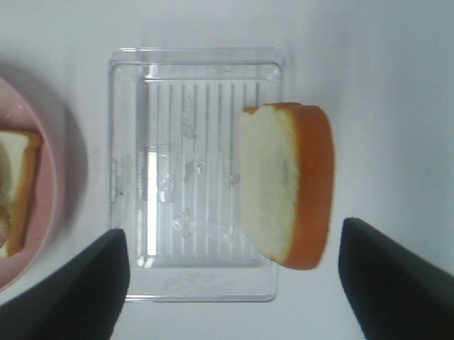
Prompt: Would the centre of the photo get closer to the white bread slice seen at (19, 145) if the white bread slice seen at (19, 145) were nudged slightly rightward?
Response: Yes

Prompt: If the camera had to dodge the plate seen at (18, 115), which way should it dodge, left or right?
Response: Right

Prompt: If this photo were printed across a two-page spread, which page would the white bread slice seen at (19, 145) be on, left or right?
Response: Left

